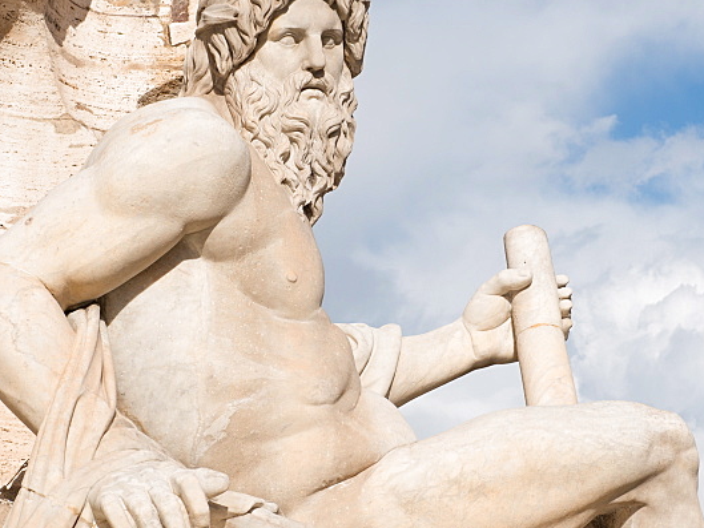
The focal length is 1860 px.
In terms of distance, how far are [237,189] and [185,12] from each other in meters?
2.21

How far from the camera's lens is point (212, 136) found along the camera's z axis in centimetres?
469

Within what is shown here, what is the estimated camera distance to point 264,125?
5.22 m

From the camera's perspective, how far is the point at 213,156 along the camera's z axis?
15.4ft

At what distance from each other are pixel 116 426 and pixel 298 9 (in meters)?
1.41

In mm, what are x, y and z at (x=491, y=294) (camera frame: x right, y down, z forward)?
(447, 98, 5931)

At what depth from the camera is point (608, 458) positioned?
15.8 feet

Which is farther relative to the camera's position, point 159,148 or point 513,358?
point 513,358

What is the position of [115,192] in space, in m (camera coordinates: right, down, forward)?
(-0.58, -0.18, 4.63)

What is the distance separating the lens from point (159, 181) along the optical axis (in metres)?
4.62

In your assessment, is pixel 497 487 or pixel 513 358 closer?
pixel 497 487

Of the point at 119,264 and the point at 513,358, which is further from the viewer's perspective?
the point at 513,358

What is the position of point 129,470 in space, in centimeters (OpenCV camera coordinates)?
(-51, 47, 426)

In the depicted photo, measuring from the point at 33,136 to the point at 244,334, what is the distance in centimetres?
188

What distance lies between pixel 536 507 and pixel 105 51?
275 centimetres

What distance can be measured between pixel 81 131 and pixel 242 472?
2086 mm

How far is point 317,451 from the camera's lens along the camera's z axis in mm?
4832

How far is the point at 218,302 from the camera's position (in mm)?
4821

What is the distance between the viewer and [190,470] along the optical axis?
14.0 ft

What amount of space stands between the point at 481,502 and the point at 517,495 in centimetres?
10

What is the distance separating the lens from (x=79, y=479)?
4.29 meters
